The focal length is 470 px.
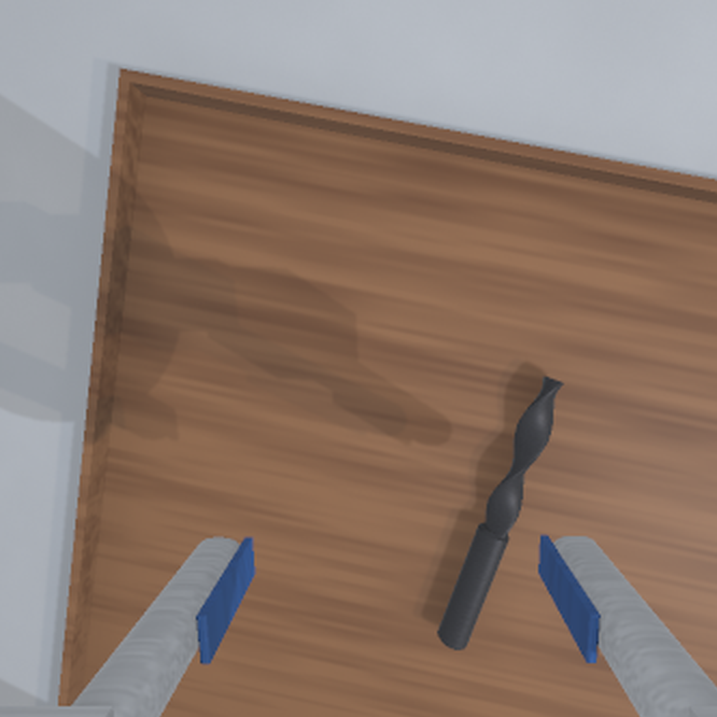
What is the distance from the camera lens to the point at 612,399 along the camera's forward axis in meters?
0.15

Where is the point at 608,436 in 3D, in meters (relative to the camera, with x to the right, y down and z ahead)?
(0.084, 0.027, 0.150)

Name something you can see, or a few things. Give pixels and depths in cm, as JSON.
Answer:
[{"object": "tray", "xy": [399, 380], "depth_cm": 15.7}]

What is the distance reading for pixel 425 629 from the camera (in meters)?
0.16

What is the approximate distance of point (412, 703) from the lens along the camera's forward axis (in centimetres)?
16.5

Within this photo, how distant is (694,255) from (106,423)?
20.1 cm

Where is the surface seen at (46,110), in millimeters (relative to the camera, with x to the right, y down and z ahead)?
(-101, -79, 168)

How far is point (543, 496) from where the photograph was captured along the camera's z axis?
0.504 feet

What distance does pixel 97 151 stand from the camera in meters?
0.17

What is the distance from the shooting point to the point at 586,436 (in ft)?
0.49

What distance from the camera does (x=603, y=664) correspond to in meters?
0.15

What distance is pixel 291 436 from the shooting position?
163 mm

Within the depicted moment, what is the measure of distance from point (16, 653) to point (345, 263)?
0.20 m
